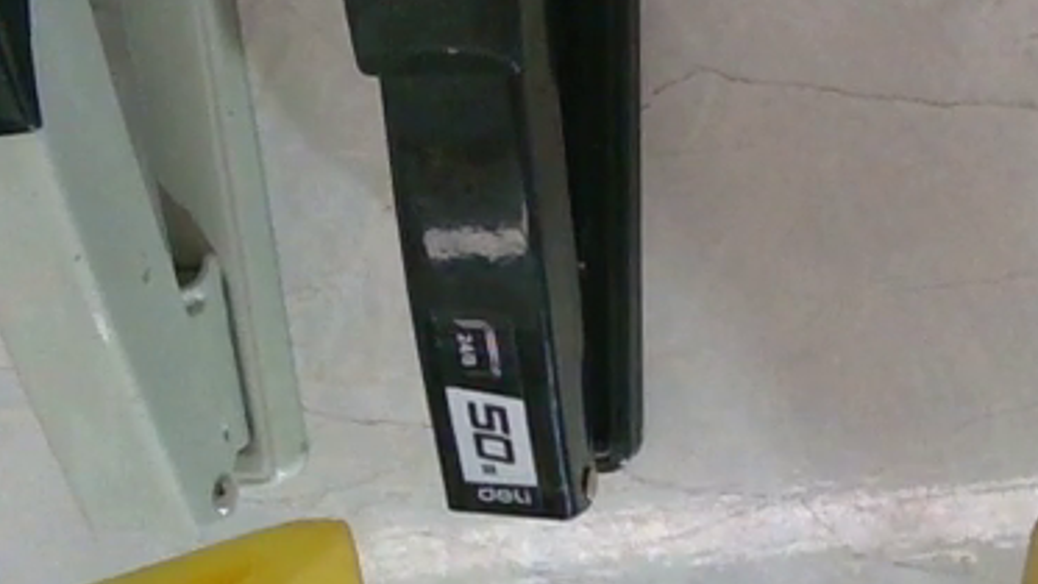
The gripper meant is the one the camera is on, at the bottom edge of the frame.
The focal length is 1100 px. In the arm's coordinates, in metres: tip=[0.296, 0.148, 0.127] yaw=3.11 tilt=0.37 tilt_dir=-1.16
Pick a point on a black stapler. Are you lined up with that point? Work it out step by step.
Black stapler: at (474, 51)
Where the gripper would land: (785, 274)
Error right in the picture ≈ -0.039 m
Error up in the picture ≈ 0.044 m
Picture right, in the arm's axes = (cos(yaw), sin(yaw)) = (cos(3.11), sin(3.11)) = (-1.000, 0.032)
Picture up, in the arm's axes = (-sin(yaw), cos(yaw)) = (-0.032, -1.000)
Move = error right · picture right + error up · picture up = -0.039 · (-1.000, 0.032) + 0.044 · (-0.032, -1.000) = (0.038, -0.045) m
Goal = tip + move = (0.296, 0.148) + (0.038, -0.045) = (0.334, 0.103) m
Length of the move = √(0.038² + (-0.045)²) = 0.059 m
Lined up (within 0.02 m)? 0.059 ≥ 0.02, so no
